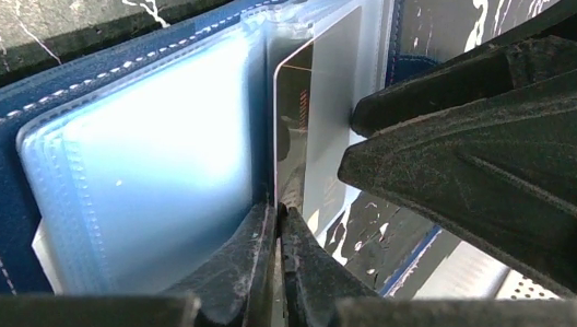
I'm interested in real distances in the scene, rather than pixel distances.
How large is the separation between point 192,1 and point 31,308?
0.091 metres

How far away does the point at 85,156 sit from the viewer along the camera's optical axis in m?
0.090

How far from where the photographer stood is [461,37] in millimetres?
245

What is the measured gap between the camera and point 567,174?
123 millimetres

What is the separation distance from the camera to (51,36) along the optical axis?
0.089m

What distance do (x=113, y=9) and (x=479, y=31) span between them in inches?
8.76

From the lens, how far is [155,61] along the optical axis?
0.100m

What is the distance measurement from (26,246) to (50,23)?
0.043m

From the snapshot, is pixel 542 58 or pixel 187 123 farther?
pixel 542 58

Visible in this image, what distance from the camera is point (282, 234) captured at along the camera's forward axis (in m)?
0.118

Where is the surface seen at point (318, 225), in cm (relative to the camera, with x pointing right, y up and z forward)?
(1.2, -2.4, 18.4)

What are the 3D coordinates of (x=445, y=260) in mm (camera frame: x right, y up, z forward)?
(136, -84, 412)

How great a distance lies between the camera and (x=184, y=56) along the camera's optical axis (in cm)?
10.3

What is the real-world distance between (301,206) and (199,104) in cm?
6.5

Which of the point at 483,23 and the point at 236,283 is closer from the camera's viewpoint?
the point at 236,283

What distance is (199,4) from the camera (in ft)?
0.368

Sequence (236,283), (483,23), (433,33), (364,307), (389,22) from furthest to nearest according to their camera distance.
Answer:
(483,23)
(433,33)
(389,22)
(236,283)
(364,307)

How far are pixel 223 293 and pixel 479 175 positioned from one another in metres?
0.084

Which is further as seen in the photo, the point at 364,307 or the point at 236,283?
the point at 236,283

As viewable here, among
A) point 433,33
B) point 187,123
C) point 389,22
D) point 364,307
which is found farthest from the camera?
point 433,33

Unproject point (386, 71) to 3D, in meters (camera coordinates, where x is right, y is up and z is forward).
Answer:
(0.038, 0.036, 0.184)

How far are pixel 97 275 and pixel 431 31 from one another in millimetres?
176

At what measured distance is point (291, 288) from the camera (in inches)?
3.35
